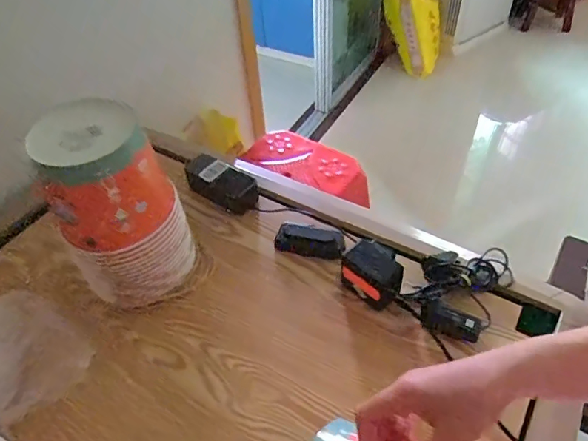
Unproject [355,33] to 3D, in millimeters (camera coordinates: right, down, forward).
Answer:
(303, -926, 2398)

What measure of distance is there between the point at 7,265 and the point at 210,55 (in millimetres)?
913

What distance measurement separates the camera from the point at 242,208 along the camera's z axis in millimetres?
814

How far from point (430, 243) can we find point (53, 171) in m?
0.545

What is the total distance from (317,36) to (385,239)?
1.808 metres

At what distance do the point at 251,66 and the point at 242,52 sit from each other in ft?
0.161

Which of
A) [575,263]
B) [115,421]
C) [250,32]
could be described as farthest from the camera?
[250,32]

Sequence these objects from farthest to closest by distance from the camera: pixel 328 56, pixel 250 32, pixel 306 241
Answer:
pixel 328 56 → pixel 250 32 → pixel 306 241

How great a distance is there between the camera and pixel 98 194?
563mm

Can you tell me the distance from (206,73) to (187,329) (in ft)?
3.421

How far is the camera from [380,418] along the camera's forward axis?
37.3 centimetres

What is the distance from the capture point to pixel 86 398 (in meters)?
0.595

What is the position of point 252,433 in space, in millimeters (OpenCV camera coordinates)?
(-49, 252, 571)

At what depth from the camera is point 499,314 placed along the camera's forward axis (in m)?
0.660

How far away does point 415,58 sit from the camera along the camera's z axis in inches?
92.70

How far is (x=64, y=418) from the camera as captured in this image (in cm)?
58.0

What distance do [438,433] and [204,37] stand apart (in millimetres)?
1324

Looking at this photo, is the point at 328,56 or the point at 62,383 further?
the point at 328,56

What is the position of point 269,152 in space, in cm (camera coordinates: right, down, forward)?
(-6.0, -16.9, 120.6)

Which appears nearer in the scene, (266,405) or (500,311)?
(266,405)

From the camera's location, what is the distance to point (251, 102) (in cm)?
153.7

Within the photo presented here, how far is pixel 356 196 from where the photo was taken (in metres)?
1.111

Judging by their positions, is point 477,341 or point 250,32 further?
point 250,32
